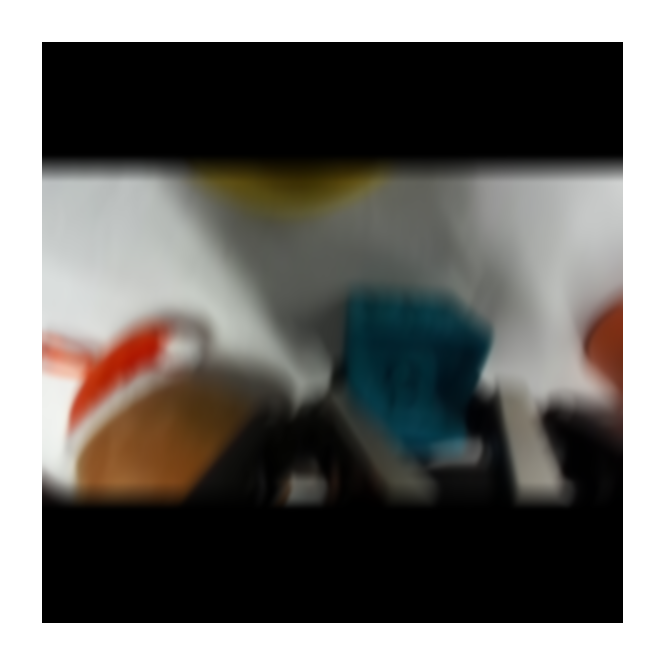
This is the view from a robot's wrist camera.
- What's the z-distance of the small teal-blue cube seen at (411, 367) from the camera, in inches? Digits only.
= 4.8
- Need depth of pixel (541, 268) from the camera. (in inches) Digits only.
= 6.0
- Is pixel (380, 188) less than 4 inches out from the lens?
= no
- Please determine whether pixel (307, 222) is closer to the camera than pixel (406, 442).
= no
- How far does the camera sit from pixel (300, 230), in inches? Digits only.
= 6.0
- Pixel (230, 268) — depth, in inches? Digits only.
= 6.3
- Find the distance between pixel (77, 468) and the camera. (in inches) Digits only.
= 5.4
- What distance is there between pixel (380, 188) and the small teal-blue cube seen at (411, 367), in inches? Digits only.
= 3.3
